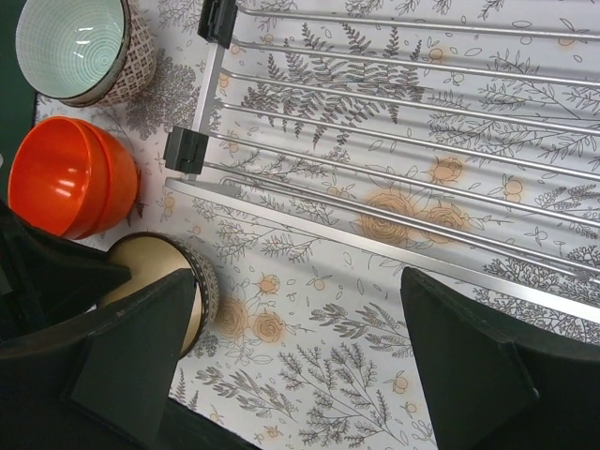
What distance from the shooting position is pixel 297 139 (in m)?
0.308

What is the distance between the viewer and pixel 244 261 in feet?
1.096

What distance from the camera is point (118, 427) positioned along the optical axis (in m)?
0.088

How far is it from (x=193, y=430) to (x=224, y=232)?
0.207 meters

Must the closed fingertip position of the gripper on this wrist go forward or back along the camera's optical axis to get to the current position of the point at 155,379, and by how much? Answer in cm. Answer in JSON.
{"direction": "back", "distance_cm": 4.0}

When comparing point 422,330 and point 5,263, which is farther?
point 5,263

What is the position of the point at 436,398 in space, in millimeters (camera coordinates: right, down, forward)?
(41, 51, 110)

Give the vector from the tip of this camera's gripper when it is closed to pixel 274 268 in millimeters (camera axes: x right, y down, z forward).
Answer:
(-21, 15, 174)

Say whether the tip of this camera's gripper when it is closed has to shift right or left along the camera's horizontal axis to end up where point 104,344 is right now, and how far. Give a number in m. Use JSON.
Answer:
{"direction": "left", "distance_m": 0.042}

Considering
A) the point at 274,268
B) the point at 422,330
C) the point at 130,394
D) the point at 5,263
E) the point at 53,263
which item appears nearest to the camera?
the point at 130,394

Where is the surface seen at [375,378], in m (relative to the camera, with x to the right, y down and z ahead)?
(0.060, 0.119, 0.292)

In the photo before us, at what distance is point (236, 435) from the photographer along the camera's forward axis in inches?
13.72

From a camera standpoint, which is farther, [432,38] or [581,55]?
[432,38]

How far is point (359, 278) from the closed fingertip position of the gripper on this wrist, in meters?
0.153

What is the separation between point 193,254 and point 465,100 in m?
0.235

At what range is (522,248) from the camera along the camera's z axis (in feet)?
0.810

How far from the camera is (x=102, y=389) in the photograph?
0.081 metres

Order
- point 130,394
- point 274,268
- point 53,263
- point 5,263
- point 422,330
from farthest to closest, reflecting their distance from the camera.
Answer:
point 274,268 → point 53,263 → point 5,263 → point 422,330 → point 130,394

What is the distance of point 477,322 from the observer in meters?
0.088

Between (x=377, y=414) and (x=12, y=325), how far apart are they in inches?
10.66

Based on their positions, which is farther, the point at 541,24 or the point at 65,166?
the point at 65,166

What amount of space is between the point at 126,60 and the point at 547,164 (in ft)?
1.064

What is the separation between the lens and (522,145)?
0.800ft

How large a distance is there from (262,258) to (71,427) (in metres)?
0.256

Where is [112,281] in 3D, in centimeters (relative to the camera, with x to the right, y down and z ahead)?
(-15.9, 4.4, 31.0)

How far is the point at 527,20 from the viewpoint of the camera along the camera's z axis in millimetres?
239

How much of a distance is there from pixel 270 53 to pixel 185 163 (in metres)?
0.131
